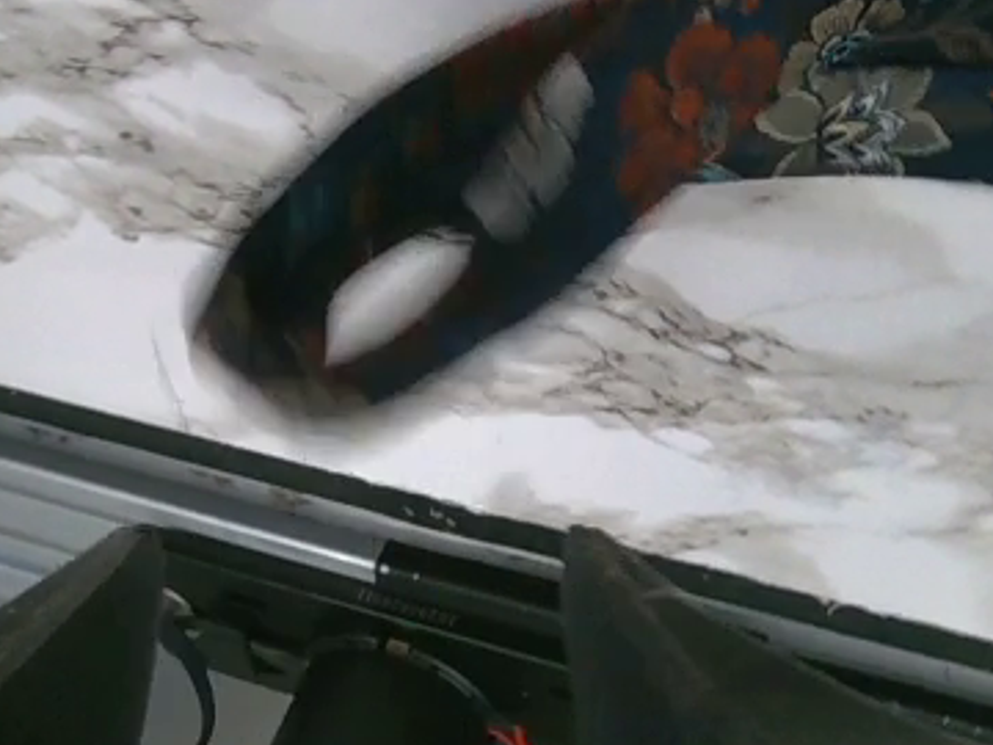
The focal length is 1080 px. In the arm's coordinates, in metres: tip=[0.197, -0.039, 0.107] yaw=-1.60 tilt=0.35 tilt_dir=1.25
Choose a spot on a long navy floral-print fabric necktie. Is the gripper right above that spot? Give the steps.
Long navy floral-print fabric necktie: pixel (975, 4)
Spot straight below the gripper: (535, 183)
Offset right in the image: about 0.066 m
Offset up in the image: about 0.050 m
Image right, in the arm's axes = (cos(yaw), sin(yaw)) = (cos(-1.60), sin(-1.60)) = (-0.029, -1.000)
Image up, in the arm's axes = (-sin(yaw), cos(yaw)) = (1.000, -0.029)
Move = offset right * image right + offset up * image up = 0.066 * (-0.029, -1.000) + 0.050 * (1.000, -0.029) = (0.048, -0.067) m
Target = tip + move = (0.197, -0.039) + (0.048, -0.067) = (0.245, -0.106) m
Distance to move = sqrt(0.048^2 + (-0.067)^2) = 0.082 m
Lined up (within 0.02 m)? 0.082 >= 0.02, so no
